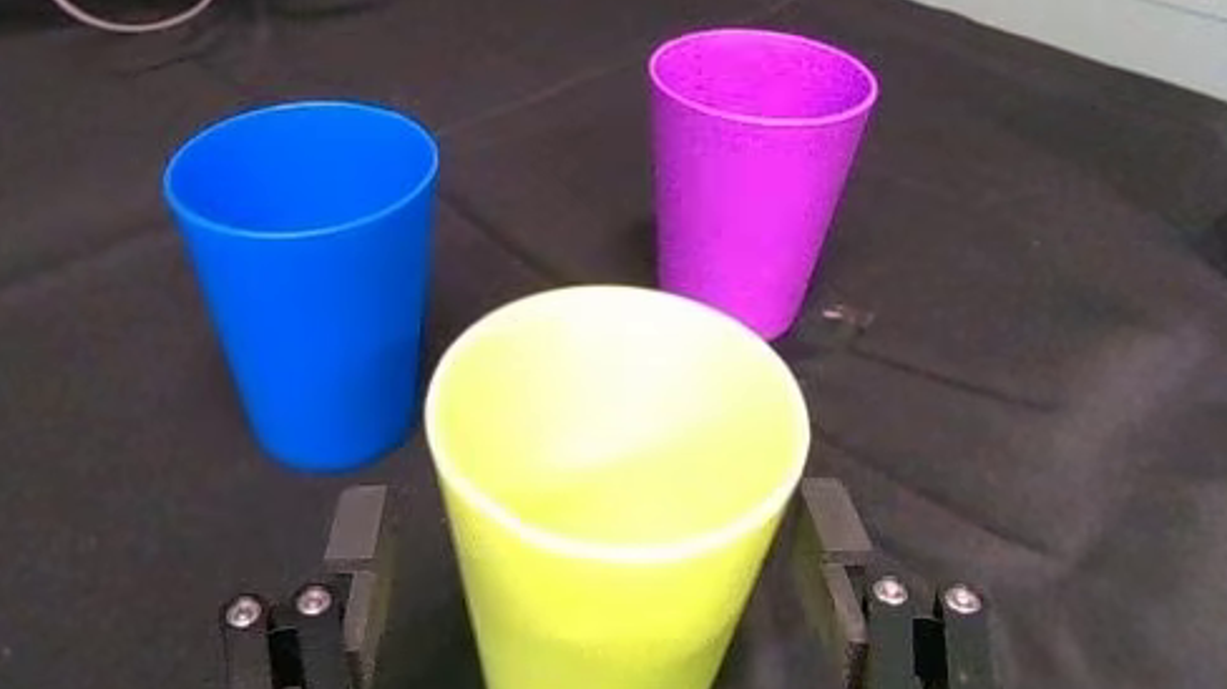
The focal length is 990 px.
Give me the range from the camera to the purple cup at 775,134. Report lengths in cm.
25.5
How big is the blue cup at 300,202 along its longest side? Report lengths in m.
0.093
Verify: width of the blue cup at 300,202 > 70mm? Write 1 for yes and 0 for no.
0
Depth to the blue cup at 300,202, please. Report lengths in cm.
27.2
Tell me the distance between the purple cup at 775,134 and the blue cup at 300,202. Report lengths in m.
0.128
